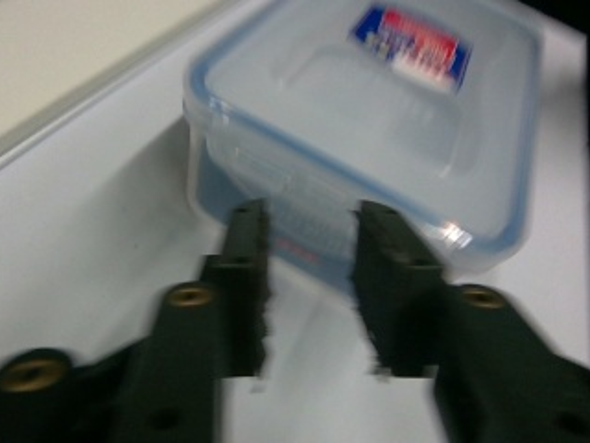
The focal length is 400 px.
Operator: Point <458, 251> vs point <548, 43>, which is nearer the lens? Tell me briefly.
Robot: point <458, 251>
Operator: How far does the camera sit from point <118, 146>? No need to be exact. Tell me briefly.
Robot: Looks like 19 cm.
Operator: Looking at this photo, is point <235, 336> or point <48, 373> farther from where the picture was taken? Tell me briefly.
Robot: I'd go with point <235, 336>.
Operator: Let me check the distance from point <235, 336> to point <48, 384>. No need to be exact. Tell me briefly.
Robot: My estimate is 3 cm.
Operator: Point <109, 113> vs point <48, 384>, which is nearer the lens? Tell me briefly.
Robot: Should be point <48, 384>.
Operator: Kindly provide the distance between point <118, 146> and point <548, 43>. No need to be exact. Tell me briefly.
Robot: Just about 44 cm.
